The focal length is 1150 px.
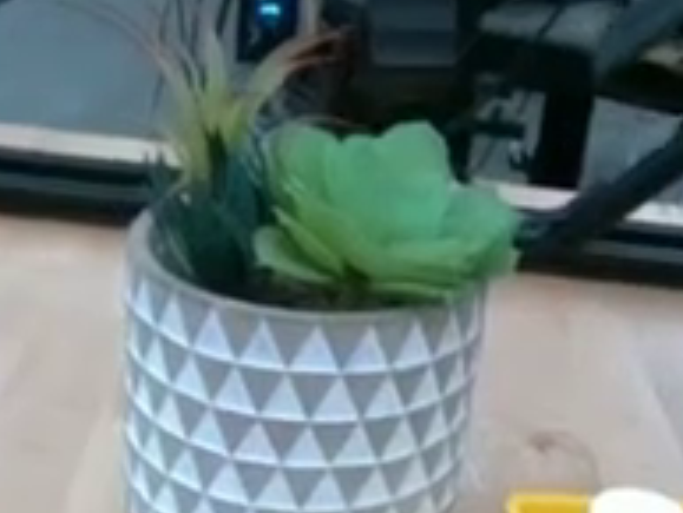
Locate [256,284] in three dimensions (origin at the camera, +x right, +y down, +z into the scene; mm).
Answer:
(-27, 10, 383)

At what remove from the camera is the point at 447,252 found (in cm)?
38.2

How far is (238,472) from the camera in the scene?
15.36 inches

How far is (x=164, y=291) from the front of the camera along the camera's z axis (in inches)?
15.20

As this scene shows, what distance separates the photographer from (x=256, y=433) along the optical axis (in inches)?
15.04

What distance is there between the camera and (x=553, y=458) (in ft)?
1.790

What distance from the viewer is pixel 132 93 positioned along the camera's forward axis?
349.1 cm

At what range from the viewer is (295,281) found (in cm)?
37.6

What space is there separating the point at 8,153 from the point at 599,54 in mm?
535

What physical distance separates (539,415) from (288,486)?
0.748 feet

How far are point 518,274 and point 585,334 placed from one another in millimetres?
87

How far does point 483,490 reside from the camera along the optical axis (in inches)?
20.21

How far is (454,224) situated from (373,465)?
88mm

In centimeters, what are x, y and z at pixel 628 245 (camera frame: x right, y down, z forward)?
(19.7, -0.7, 77.4)

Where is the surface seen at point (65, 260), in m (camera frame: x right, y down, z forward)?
(-0.161, 0.004, 0.705)

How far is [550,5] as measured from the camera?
1.253 m
